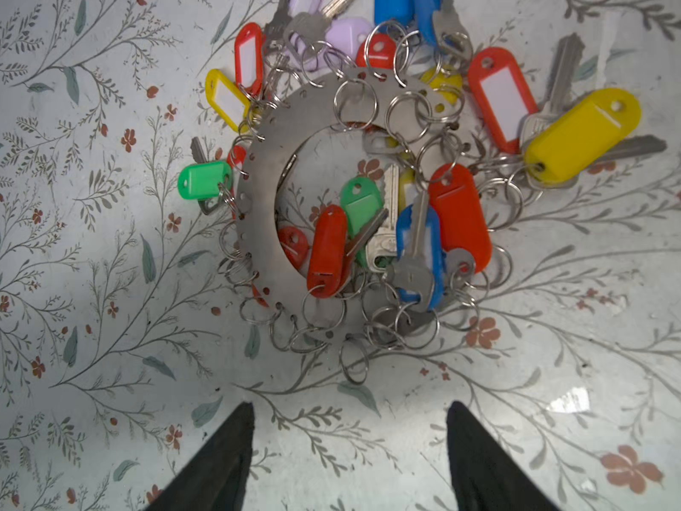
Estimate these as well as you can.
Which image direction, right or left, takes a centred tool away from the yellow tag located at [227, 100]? right
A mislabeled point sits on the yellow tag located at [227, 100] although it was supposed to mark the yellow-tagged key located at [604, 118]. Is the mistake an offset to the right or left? left
